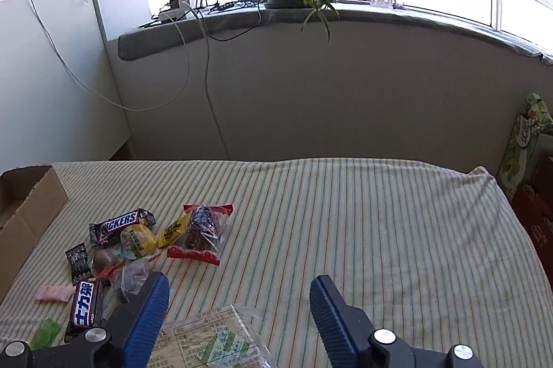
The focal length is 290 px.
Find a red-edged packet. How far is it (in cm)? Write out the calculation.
Location: (201, 238)
Endpoints: (193, 259), (206, 205)
Size in the image = sqrt((206 - 193)^2 + (259 - 205)^2) = 56 px
Real size: about 5.6 cm
Depth = focal length * real size / size in the image = 290 * 5.6 / 56 = 29.0 cm
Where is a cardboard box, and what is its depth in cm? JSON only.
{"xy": [1, 246], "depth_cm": 25.9}
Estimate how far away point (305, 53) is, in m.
0.576
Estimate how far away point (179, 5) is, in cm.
61.8
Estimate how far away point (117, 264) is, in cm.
28.2
